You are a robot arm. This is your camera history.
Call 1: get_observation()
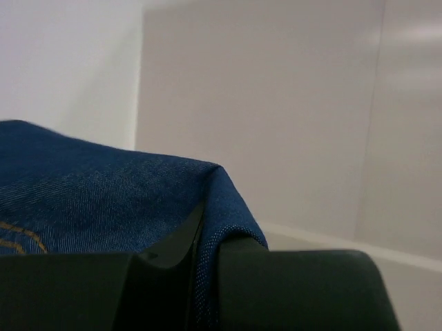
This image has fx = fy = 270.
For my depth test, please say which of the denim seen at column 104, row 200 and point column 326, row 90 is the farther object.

Point column 326, row 90

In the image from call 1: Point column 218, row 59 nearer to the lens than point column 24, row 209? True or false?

False

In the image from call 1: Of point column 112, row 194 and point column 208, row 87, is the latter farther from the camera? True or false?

True

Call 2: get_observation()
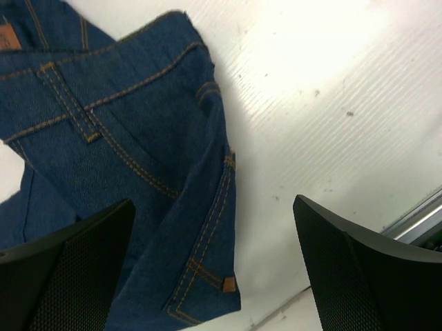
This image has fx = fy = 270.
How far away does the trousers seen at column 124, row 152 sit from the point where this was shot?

8 inches

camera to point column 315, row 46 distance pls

8 inches

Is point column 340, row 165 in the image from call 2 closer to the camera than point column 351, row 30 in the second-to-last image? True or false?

True

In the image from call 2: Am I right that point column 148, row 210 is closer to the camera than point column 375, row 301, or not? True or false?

False

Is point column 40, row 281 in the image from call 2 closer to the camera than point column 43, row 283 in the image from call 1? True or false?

False

